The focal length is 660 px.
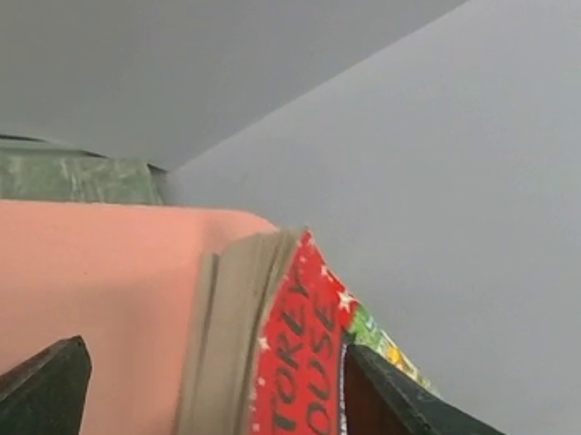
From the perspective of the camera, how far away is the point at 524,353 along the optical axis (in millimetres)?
760

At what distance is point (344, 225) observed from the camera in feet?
2.768

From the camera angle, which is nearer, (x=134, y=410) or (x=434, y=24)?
(x=134, y=410)

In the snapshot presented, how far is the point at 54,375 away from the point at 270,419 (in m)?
0.086

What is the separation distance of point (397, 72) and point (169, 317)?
2.161 feet

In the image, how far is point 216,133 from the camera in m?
0.876

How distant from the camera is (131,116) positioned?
74.3 centimetres

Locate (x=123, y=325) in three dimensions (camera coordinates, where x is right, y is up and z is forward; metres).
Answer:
(-0.049, -0.032, 0.187)

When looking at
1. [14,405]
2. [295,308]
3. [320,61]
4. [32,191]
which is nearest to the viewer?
[14,405]

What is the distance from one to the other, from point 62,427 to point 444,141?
2.335ft

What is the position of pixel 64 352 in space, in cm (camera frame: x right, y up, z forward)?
(-4.7, -2.8, 13.2)

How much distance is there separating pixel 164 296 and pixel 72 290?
3.8 cm

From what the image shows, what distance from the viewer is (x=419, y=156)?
2.635 feet

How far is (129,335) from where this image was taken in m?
0.187

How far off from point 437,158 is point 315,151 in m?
0.154

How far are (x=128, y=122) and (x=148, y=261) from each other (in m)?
0.577

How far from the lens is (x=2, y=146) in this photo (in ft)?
2.231

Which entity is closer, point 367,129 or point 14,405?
point 14,405

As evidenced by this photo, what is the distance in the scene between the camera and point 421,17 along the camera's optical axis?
77.2 centimetres

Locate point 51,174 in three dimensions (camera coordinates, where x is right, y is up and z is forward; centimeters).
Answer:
(-27.1, 4.8, 72.8)

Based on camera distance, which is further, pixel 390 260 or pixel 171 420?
pixel 390 260

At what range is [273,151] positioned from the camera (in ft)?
2.887

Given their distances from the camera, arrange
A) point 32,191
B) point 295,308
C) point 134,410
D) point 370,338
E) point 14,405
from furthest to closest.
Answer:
1. point 32,191
2. point 370,338
3. point 295,308
4. point 134,410
5. point 14,405
